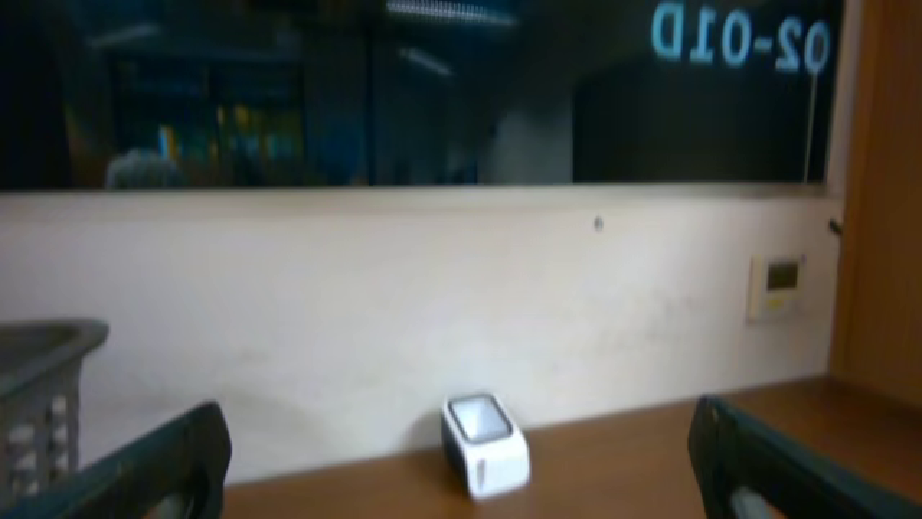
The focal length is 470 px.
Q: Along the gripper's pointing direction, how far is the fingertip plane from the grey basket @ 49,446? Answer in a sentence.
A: For the fingertips to be even with the grey basket @ 49,446, the arm must advance 15.1 centimeters.
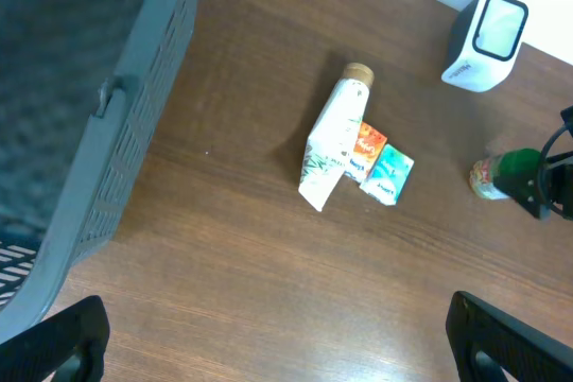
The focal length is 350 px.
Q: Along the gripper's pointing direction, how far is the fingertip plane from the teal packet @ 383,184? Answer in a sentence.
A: For the fingertips to be even with the teal packet @ 383,184, the arm must advance 37.3 centimeters.
